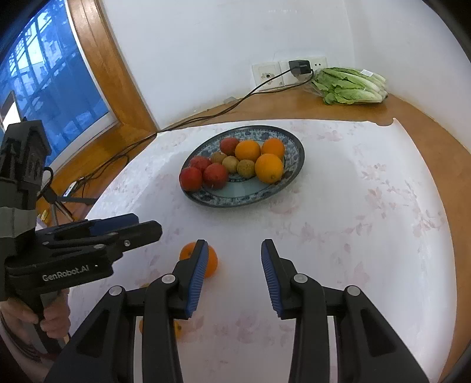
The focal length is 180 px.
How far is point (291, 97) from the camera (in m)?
0.411
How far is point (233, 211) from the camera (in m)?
0.211
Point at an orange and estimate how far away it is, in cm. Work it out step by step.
Pixel: (268, 166)
Opposite edges: (269, 153), (269, 183)
Size in the image = 183 − 153 = 30 px
True size ≈ 3.5 cm
Distance = focal length × true size / size in the image = 180 × 3.5 / 30 = 21.0 cm
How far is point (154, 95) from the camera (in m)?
0.429
